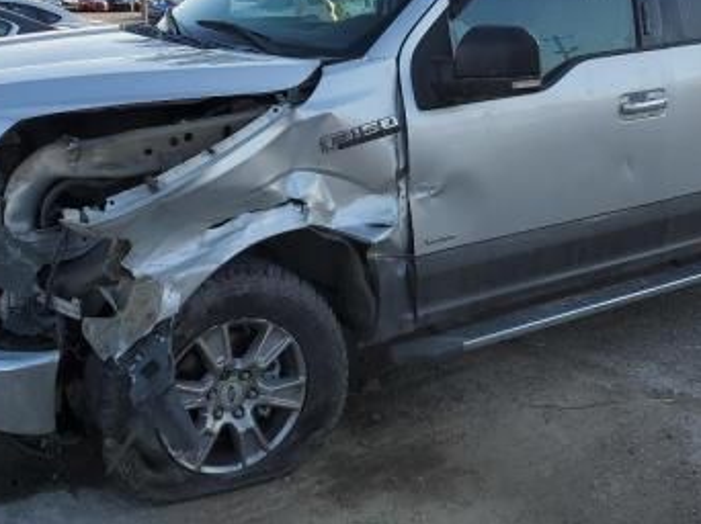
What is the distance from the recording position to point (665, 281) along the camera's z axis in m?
4.76

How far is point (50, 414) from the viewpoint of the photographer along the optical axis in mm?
3472

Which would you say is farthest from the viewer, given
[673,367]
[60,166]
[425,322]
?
[673,367]

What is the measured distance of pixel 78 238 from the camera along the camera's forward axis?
340cm

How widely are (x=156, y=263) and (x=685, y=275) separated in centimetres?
251

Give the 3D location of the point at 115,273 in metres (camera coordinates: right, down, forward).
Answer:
(-0.70, 0.03, 3.34)

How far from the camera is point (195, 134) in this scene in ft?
11.7

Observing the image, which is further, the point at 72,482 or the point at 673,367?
the point at 673,367

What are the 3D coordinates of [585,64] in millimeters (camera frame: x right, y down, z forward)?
(926, -780, 4286)

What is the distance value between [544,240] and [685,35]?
116 centimetres

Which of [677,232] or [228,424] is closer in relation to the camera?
[228,424]

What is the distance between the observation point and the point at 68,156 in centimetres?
343

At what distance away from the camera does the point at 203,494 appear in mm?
3737

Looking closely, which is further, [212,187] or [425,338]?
[425,338]

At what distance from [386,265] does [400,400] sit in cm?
85

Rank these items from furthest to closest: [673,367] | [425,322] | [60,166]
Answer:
[673,367], [425,322], [60,166]

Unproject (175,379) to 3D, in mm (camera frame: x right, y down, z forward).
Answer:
(-553, 371, 3544)

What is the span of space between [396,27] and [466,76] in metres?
0.31

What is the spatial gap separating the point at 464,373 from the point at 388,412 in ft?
1.68

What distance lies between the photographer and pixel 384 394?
4.63m

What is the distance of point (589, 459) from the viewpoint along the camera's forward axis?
4.01m

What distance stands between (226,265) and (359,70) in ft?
2.65

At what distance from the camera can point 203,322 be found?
11.6ft
